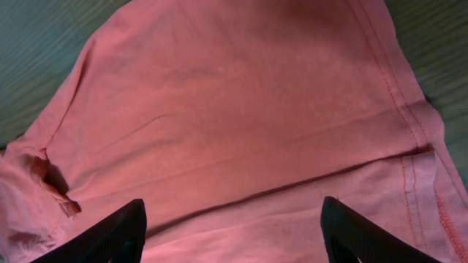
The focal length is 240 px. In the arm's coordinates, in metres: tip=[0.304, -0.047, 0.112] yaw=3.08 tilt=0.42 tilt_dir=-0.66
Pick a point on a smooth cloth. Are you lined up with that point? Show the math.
Smooth cloth: at (238, 108)
Spot straight below the gripper: (281, 144)
Error right in the image ≈ -0.041 m
Error up in the image ≈ 0.031 m
Image right, in the arm's axes = (cos(yaw), sin(yaw)) = (cos(3.08), sin(3.08)) = (-0.998, 0.062)
Image up, in the arm's axes = (-sin(yaw), cos(yaw)) = (-0.062, -0.998)
Move = error right · image right + error up · image up = -0.041 · (-0.998, 0.062) + 0.031 · (-0.062, -0.998) = (0.039, -0.033) m
New position = tip + move = (0.304, -0.047) + (0.039, -0.033) = (0.343, -0.080) m
Length of the move = √(0.039² + (-0.033)²) = 0.051 m
Lined up (within 0.02 m)? 0.051 ≥ 0.02, so no
